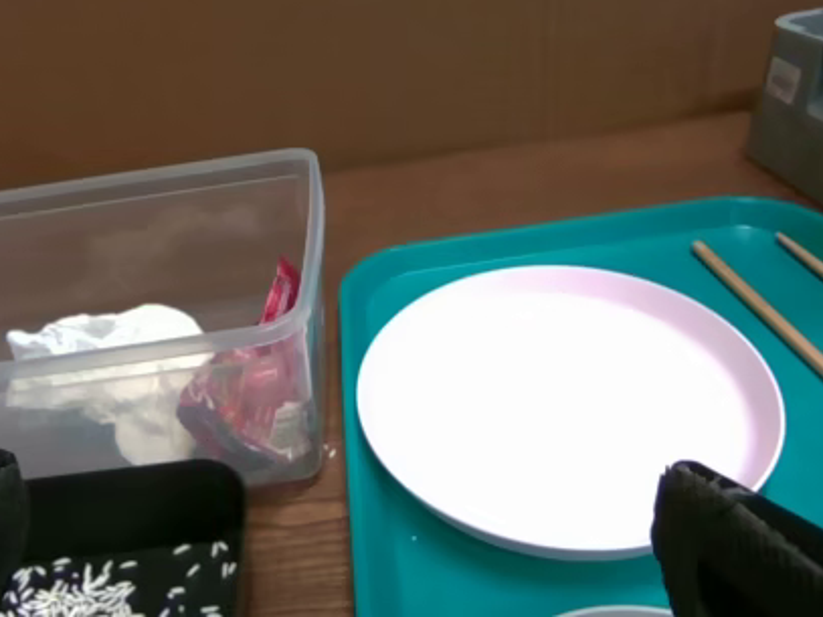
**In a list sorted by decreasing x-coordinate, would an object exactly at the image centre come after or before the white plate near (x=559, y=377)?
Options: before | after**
after

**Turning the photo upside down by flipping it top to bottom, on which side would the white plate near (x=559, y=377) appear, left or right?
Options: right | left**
right

